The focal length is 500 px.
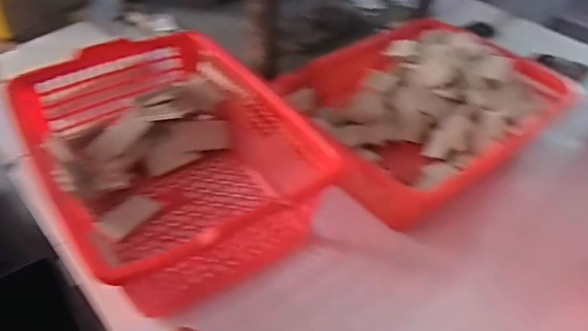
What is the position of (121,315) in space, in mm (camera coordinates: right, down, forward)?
(-232, 201, 660)

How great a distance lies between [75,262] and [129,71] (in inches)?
13.81

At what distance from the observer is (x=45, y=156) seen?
78.6 cm

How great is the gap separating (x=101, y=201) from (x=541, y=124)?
2.408 ft

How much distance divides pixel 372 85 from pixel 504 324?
0.487 m

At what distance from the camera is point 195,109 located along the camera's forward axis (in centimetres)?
91.9

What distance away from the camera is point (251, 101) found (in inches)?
36.28

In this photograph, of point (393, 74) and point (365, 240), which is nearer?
point (365, 240)

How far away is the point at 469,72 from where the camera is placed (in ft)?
2.901

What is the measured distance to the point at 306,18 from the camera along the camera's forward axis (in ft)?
3.526

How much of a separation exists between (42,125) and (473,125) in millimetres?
747

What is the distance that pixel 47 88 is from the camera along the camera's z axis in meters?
0.802

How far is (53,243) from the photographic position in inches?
29.70

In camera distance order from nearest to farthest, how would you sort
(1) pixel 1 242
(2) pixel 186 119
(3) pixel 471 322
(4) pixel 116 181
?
(3) pixel 471 322
(4) pixel 116 181
(2) pixel 186 119
(1) pixel 1 242

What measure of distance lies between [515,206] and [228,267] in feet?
1.580

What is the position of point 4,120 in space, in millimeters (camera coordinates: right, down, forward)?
(-599, -93, 1016)

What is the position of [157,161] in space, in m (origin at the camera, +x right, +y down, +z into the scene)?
(-0.233, -0.007, 0.843)

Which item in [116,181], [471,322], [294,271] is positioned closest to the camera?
[471,322]

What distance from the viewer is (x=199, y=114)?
3.009 ft

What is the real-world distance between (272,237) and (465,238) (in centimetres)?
30.6

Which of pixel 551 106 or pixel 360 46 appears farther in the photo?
pixel 360 46

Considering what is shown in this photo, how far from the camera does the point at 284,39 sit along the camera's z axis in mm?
1009

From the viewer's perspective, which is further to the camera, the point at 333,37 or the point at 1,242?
the point at 1,242
